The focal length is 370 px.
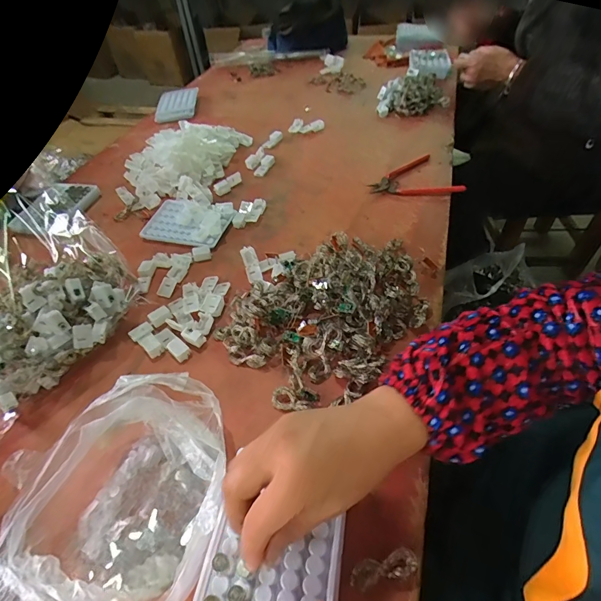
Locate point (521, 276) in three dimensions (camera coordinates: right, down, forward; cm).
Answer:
(51.7, -5.6, 87.3)

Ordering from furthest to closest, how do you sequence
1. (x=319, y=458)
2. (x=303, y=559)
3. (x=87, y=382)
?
(x=87, y=382), (x=303, y=559), (x=319, y=458)

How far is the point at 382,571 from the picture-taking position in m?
0.273

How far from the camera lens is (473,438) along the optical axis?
273 mm

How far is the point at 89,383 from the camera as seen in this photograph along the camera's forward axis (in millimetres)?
420

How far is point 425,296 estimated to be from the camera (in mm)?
457

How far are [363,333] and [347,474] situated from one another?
176 millimetres

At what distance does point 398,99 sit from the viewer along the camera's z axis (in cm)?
77.7

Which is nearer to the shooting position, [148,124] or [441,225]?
[441,225]

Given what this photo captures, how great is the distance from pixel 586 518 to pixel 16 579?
0.371 meters

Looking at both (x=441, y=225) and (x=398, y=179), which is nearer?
(x=441, y=225)

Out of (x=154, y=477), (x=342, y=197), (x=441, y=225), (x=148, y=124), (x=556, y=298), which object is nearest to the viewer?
(x=556, y=298)

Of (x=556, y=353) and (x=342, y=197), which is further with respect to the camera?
(x=342, y=197)

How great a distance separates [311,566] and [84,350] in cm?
32.4

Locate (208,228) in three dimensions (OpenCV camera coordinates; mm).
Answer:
(-139, -110, 565)

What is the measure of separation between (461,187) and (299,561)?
541 mm

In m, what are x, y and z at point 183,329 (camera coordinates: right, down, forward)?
(-0.140, 0.034, 0.446)

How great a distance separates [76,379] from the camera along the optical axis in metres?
0.425

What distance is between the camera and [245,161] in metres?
0.699

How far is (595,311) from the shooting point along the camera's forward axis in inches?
10.45

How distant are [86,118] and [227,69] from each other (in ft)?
4.335

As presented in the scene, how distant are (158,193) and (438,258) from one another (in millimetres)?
478

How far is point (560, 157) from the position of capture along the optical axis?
849mm
